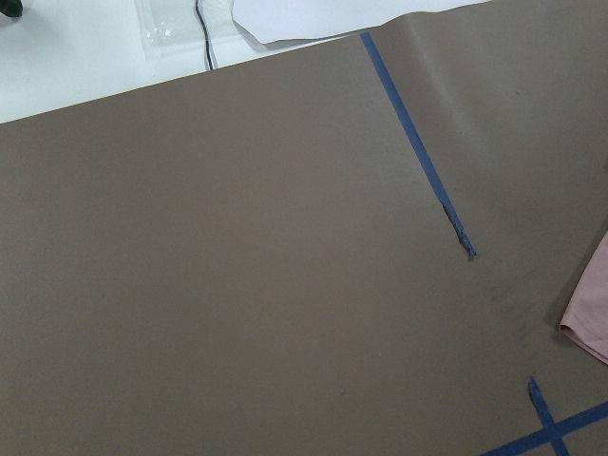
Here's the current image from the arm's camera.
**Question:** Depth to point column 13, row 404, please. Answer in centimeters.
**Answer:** 33.2 centimetres

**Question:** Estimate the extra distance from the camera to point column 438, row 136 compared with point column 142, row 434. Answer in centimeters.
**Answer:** 9.2 centimetres

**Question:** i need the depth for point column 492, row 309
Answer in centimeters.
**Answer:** 36.9 centimetres

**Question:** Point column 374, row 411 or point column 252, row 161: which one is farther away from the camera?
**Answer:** Point column 252, row 161

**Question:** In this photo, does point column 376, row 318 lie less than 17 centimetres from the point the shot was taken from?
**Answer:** Nope

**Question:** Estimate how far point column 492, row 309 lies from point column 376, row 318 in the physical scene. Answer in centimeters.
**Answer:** 9.8 centimetres

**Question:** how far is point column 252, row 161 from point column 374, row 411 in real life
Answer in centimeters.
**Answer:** 23.6 centimetres

